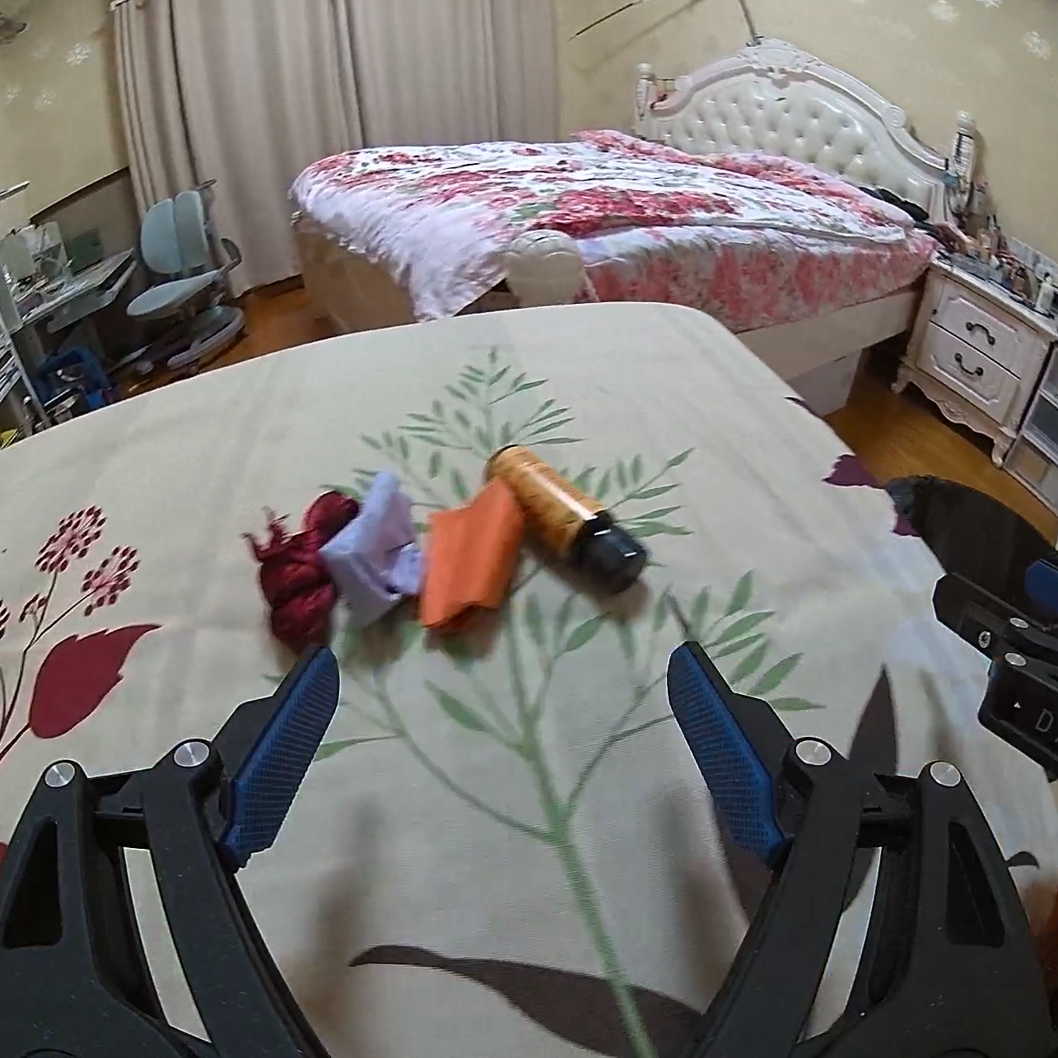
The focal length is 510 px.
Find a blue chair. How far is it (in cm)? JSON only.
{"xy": [183, 277], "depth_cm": 184.5}
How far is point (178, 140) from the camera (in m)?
1.57
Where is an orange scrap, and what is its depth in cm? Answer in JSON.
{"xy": [467, 565], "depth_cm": 16.6}
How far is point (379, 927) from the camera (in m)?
0.10
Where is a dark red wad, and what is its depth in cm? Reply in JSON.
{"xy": [298, 565], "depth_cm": 16.5}
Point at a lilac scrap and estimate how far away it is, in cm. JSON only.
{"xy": [372, 556], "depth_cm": 15.9}
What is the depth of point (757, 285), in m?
0.76
